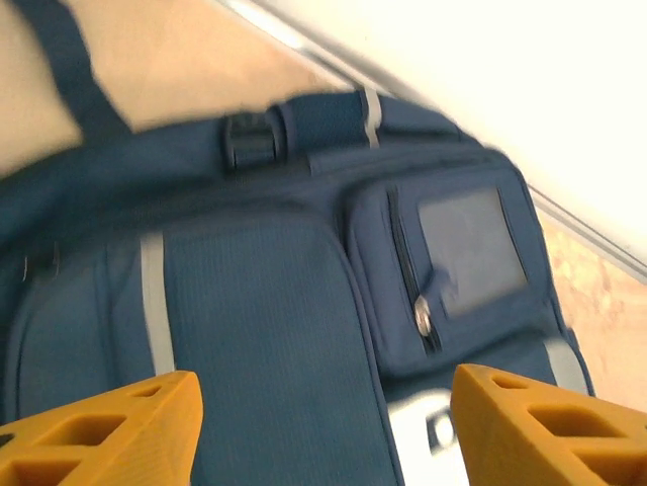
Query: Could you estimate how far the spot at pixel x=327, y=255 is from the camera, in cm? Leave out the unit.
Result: 20.7
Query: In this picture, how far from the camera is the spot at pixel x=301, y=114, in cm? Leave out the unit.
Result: 24.3
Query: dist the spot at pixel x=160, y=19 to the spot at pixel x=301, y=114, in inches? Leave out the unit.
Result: 4.1
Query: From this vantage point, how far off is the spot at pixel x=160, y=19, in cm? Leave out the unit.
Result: 23.9
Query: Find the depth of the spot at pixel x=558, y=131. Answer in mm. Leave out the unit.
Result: 401
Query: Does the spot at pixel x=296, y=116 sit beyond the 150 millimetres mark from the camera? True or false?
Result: True
